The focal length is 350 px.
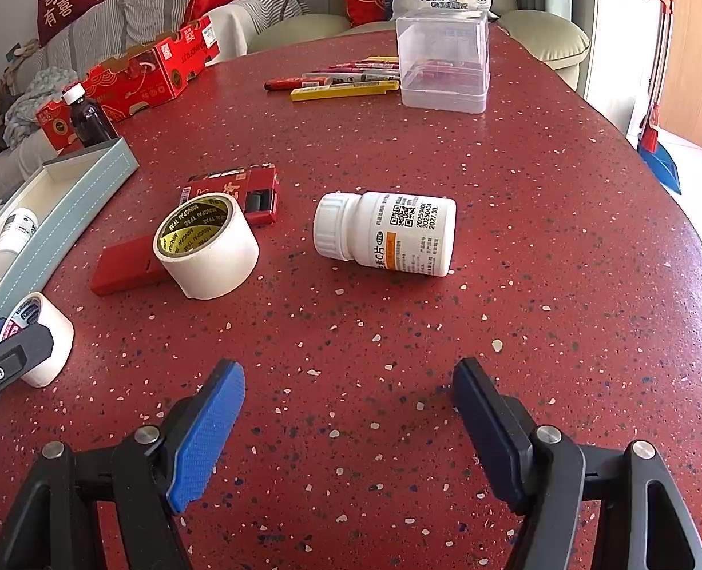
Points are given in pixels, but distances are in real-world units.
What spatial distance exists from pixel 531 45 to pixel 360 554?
3.215ft

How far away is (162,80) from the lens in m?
0.39

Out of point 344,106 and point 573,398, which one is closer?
point 573,398

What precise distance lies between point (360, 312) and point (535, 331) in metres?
0.07

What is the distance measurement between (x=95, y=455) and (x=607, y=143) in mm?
324

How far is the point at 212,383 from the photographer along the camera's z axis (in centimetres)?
9.8

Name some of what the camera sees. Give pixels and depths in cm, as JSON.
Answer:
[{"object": "white pill bottle", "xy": [385, 232], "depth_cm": 13.4}]

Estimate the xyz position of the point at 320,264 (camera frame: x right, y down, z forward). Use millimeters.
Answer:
(-14, -9, 167)

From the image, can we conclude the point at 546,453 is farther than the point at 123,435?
No

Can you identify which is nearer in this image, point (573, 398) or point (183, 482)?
point (183, 482)

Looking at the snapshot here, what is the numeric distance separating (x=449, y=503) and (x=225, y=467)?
0.264 feet

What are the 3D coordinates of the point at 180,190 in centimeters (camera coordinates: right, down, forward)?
(-12.8, -7.0, 23.6)

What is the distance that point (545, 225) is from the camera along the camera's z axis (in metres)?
0.16

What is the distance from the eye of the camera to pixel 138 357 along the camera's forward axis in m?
0.15

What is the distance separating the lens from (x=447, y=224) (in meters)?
0.13

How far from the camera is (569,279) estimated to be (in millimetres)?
139

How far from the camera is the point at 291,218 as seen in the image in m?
0.19

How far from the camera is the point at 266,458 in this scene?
114mm
